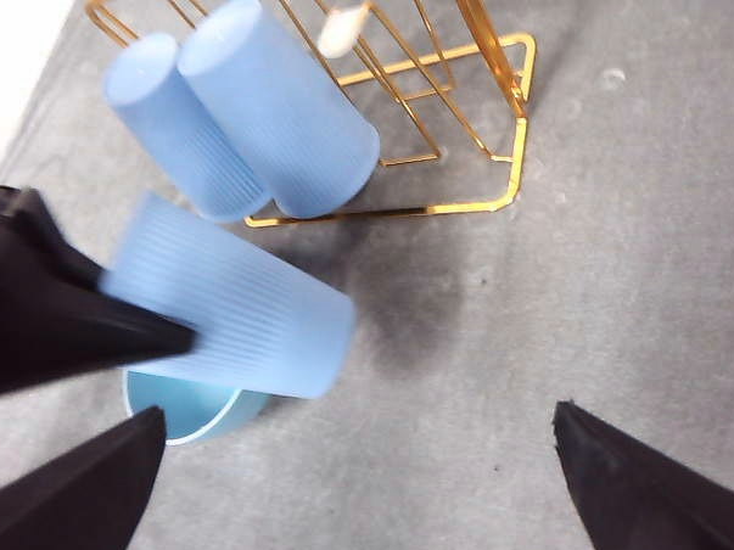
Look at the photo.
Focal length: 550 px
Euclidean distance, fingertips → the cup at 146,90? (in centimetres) 27.0 cm.
